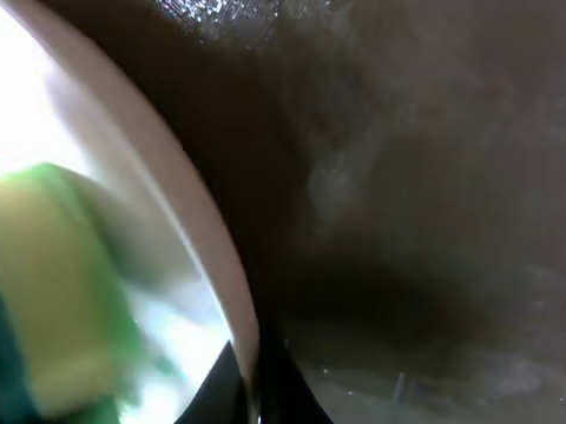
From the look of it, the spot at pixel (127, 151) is 0.082m from the camera.
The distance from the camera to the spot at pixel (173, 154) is 0.084m.
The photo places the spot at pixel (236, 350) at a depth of 0.079m.
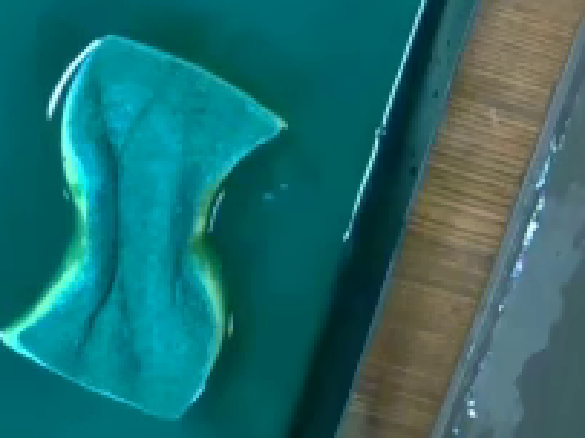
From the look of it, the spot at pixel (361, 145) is 0.337m from the camera.
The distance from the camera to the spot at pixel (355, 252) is 0.339m.
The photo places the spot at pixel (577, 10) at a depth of 0.344m.
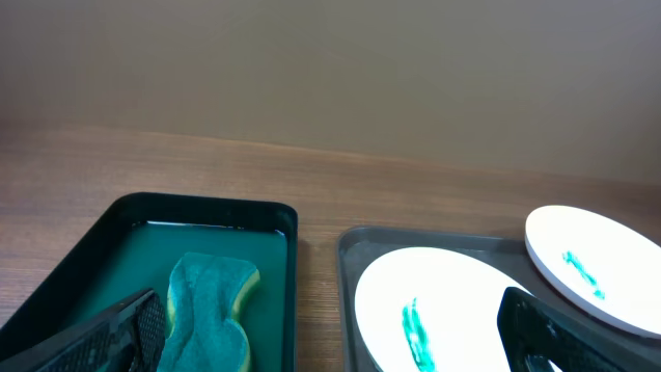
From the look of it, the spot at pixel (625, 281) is 0.386m from the camera.
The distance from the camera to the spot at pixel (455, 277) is 0.348m.
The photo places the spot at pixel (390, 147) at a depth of 0.622m.
